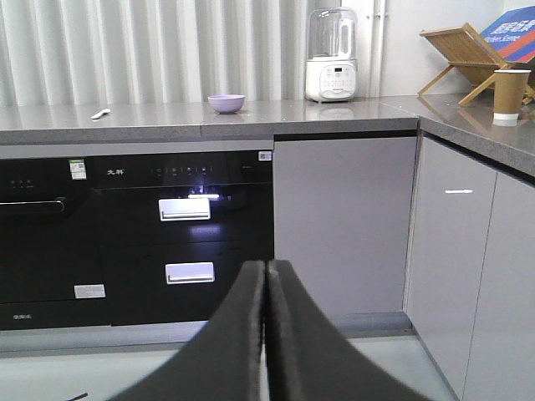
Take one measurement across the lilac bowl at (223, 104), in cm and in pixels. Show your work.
Real size ≈ 12.3 cm
Edge pixels: (209, 104), (243, 104)
Size in the image = 243 - 209 = 34 px
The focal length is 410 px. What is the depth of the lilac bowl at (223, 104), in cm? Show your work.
Distance = focal length * real size / size in the image = 410 * 12.3 / 34 = 148.3 cm
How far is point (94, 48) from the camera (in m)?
1.862
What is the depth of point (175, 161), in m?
1.272
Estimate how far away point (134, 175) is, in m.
1.284
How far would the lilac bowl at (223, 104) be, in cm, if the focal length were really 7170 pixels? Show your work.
Distance = focal length * real size / size in the image = 7170 * 12.3 / 34 = 2593.9 cm
